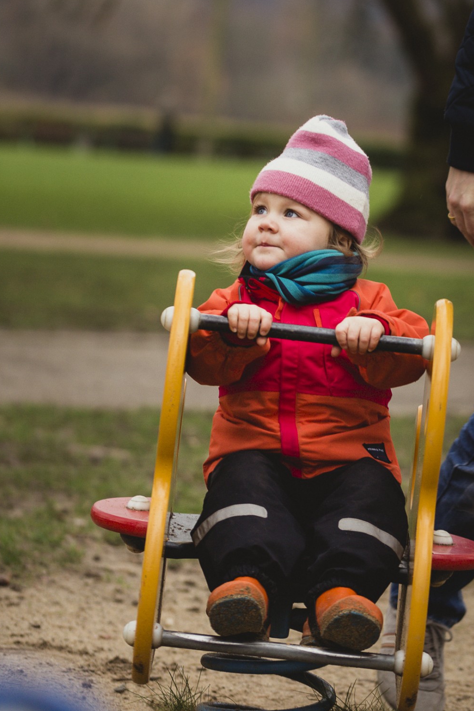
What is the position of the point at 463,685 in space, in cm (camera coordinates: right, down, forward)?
(62, 91, 590)

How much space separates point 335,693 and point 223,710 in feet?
2.03

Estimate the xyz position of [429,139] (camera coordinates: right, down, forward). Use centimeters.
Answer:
(306, -343, 3407)

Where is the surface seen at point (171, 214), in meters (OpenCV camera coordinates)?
(-1.14, -2.46, 37.33)

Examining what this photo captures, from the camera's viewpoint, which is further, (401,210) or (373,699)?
(401,210)

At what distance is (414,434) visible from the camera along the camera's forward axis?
36.0ft

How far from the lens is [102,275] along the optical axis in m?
21.0

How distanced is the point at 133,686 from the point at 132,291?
542 inches

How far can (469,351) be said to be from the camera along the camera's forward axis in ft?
50.6

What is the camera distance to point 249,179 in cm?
6824

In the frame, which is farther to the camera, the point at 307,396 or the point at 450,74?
the point at 450,74

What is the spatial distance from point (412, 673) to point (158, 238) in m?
25.5

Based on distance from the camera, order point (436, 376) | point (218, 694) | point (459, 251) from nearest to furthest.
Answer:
point (436, 376) < point (218, 694) < point (459, 251)

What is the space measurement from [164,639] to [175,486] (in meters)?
0.55

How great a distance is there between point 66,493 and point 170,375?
4.33 m

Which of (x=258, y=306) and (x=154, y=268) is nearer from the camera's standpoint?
(x=258, y=306)

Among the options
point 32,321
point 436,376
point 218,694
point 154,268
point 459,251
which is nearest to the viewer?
point 436,376

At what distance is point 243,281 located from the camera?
479 cm

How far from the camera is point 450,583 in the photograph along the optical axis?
5.34 m

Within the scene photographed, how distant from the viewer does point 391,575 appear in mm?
4216

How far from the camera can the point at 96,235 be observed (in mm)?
28883

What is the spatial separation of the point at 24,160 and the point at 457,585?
6358 centimetres

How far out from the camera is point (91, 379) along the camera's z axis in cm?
1235
